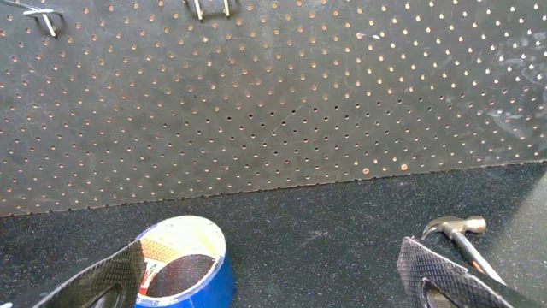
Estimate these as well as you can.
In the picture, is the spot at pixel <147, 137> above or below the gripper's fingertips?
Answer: The spot at pixel <147, 137> appears above the gripper's fingertips in the picture.
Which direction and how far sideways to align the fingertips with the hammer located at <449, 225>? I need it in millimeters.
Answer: Probably 173 millimeters right.
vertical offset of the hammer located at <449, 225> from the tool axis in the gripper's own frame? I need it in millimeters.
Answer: For the arm to point straight at the hammer located at <449, 225>, its up/down shift in the gripper's frame is 118 millimeters down.
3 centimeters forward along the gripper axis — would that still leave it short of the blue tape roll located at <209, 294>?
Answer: yes
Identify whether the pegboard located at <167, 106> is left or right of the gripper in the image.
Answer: left
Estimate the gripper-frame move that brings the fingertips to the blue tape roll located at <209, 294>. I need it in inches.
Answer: In the gripper frame, the offset from the fingertips to the blue tape roll located at <209, 294> is 1.9 inches left, 4.7 inches down and 2.5 inches forward.
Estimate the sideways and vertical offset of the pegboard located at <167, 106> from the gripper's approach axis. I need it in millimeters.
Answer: The sideways and vertical offset from the gripper's axis to the pegboard located at <167, 106> is 126 millimeters left and 29 millimeters down.
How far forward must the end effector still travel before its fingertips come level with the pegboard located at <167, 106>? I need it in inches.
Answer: 9.4 inches along the approach axis.
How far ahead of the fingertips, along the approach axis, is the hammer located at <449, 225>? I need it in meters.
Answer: Estimated 0.141 meters.
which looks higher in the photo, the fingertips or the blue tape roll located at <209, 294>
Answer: The fingertips are higher in the photo.
